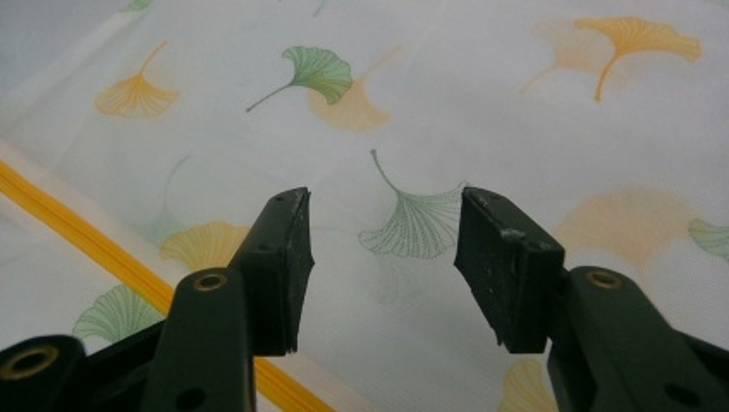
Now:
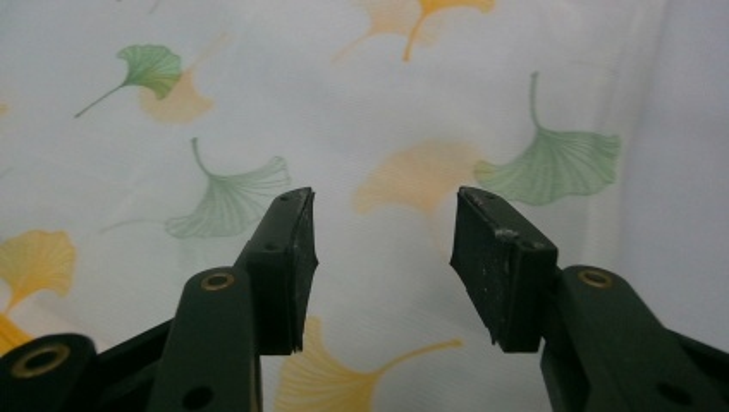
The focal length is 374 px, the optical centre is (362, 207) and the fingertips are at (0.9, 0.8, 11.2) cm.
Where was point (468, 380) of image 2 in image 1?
out of view
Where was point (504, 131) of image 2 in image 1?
[721, 190]
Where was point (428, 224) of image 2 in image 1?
[640, 274]
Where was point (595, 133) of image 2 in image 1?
out of view
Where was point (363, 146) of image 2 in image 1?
[558, 184]
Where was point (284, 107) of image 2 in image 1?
[468, 131]
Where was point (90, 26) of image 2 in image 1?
[252, 22]
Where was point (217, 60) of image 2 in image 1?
[390, 73]
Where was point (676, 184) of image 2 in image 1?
out of view
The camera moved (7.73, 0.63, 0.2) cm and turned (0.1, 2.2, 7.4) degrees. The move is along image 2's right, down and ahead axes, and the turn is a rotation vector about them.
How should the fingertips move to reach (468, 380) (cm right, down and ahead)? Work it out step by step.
Match in image 1: out of view, so can't triangulate
Depth ≈ 12.0 cm
Right of the camera = (x − centre x) × depth / focal length = (468 − 362) × 12.0 / 374 = 3.4 cm
Down from the camera = (y − centre y) × depth / focal length = (380 − 207) × 12.0 / 374 = 5.6 cm
From the fingertips = (right, down, depth) − fingertips = (3.4, 5.6, 12.0) − (0.9, 0.8, 11.2) = (2.5, 4.8, 0.8) cm
Between the fingers? no
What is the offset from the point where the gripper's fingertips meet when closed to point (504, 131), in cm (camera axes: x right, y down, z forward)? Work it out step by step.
Match in image 1: (721, 190)
Lens distortion: small
Without the rotation = (721, 190) rotated by (-0.1, -2.2, -7.4) degrees = (689, 148)
Shift in x = 689 − 504 = 185 px
Pixels from centre = 689 − 362 = 327 px
Depth = (focal length × move right − pixels from centre × move ahead) / shift = (374 × 7.73 − 327 × 0.2) / 185 = (2891.02 − 65.4) / 185 = 2825.62 / 185 = 15.3 cm
Right of the camera = (x − centre x) × depth / focal length = (504 − 362) × 15.3 / 374 = 5.8 cm
Down from the camera = (y − centre y) × depth / focal length = (131 − 207) × 15.3 / 374 = -3.1 cm
From the fingertips = (right, down, depth) − fingertips = (5.8, -3.1, 15.3) − (0.9, 0.8, 11.2) = (4.9, -3.9, 4.1) cm
Between the fingers? no
